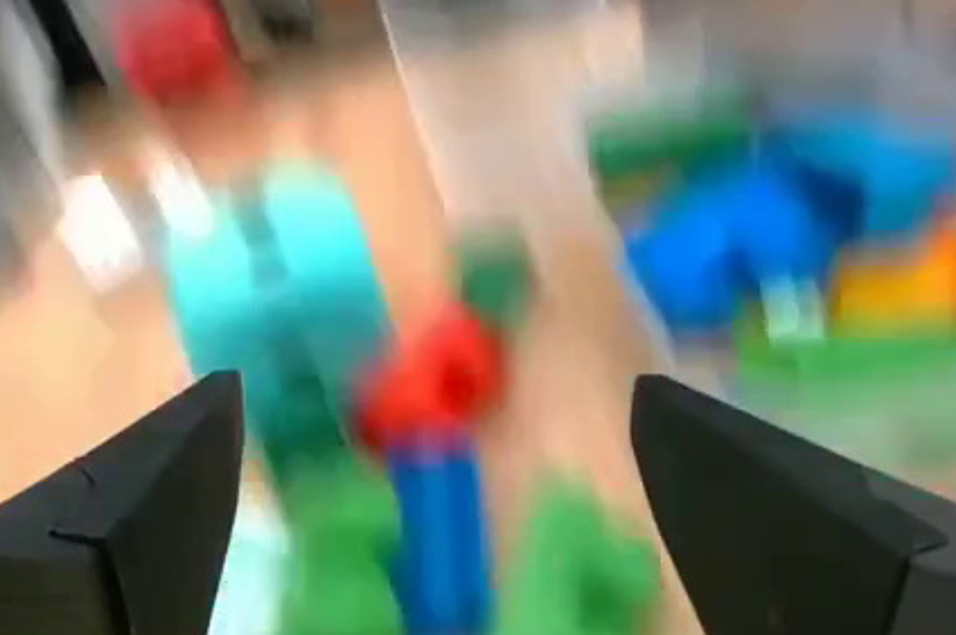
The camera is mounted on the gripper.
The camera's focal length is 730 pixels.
To put the blue block at column 440, row 566 at the red block at column 434, row 386, which way in the frame must it move? Answer with up or down. up
Does the red block at column 434, row 386 have a width above 80 mm? Reply YES or NO. NO.
